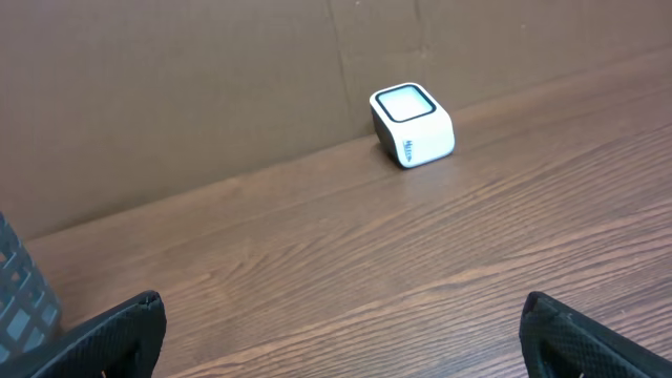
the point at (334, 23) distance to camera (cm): 55.1
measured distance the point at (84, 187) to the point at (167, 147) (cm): 16.5
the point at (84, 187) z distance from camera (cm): 59.4
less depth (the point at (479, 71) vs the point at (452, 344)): point at (452, 344)
